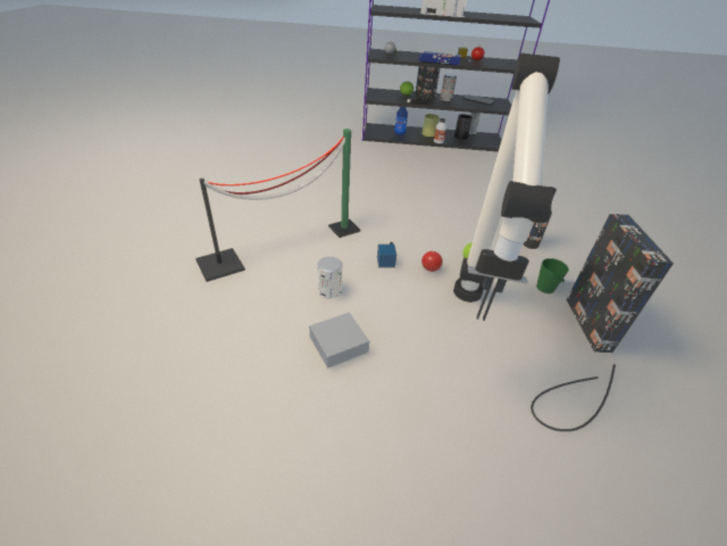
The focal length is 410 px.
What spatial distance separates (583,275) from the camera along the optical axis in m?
1.203

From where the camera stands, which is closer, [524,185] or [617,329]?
[524,185]

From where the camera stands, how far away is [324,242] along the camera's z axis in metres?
1.461

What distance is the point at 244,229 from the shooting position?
150.0cm

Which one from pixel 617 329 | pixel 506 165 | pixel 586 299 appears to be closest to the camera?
pixel 506 165

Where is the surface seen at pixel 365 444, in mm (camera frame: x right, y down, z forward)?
(4, 373, 892)

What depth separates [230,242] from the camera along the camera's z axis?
4.695 feet

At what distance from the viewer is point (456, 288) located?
1.264 m

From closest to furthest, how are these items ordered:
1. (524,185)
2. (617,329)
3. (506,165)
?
(524,185), (506,165), (617,329)

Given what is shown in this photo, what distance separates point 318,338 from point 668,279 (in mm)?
1223

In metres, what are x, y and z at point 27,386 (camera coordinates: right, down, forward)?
(-0.785, 0.264, 0.957)

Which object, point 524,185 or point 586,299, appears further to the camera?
point 586,299

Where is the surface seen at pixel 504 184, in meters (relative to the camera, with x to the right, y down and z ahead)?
(0.342, -0.213, 0.989)

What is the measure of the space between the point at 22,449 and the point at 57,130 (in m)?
1.870

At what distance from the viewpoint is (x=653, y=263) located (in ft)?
3.059

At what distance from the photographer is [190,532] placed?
745 millimetres

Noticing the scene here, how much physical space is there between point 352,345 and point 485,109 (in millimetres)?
1563

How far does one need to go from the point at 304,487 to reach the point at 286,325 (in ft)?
1.453

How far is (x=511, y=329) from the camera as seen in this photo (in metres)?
1.183

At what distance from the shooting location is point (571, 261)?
145.7 cm

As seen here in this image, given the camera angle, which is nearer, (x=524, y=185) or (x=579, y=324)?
(x=524, y=185)

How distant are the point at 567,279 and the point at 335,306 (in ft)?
2.538

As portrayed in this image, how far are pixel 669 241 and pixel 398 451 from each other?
1.412 metres
